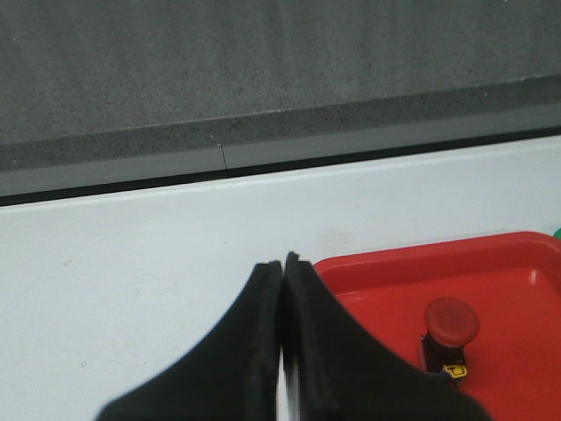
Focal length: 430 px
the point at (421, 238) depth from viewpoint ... 0.487 meters
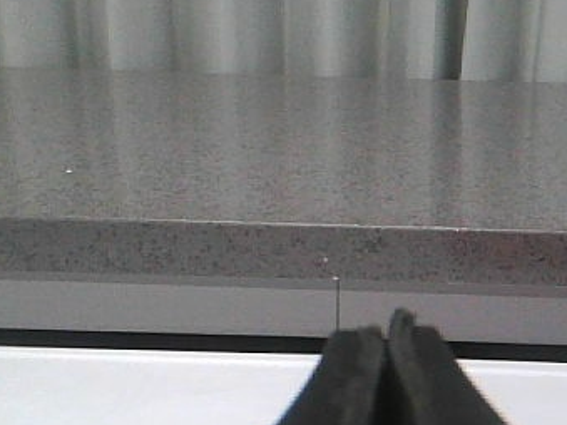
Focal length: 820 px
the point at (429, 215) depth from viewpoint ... 0.564 meters
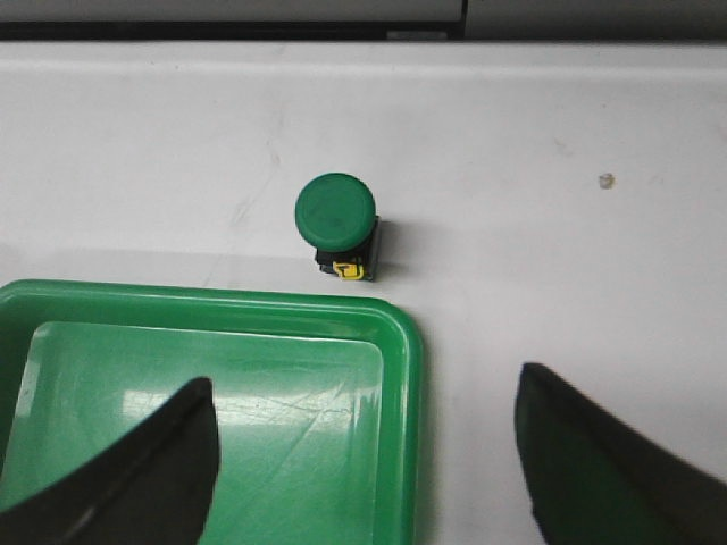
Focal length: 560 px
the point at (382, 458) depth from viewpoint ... 0.297 meters
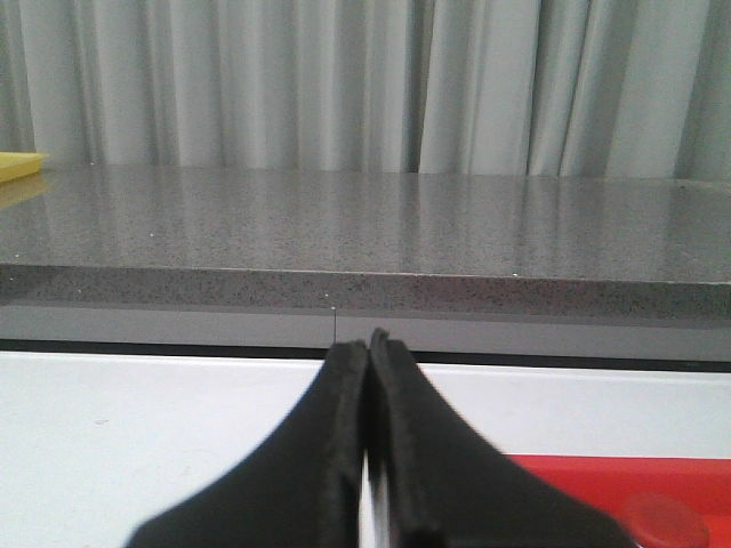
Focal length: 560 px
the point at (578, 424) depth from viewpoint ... 0.481 meters
